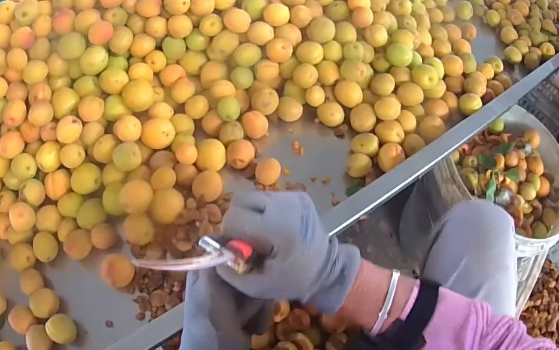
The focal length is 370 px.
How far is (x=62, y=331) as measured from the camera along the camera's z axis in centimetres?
37.4

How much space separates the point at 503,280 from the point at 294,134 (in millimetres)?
382

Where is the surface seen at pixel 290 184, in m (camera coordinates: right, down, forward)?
(0.015, 0.012, 0.509)

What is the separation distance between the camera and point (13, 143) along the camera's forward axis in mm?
436

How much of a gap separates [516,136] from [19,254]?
956 millimetres

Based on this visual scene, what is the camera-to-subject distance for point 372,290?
0.989 ft

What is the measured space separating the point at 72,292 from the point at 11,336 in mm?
138

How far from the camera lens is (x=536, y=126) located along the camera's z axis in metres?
0.670

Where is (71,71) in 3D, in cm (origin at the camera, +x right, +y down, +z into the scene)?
(-32.9, -18.2, 51.6)

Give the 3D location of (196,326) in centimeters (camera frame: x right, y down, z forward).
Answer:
(-6.8, 12.5, 28.1)

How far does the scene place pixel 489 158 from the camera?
2.076 feet

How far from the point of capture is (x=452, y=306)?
29.2 cm

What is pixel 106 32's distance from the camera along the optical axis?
0.482 metres

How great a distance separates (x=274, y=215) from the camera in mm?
278

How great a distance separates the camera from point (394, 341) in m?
0.299
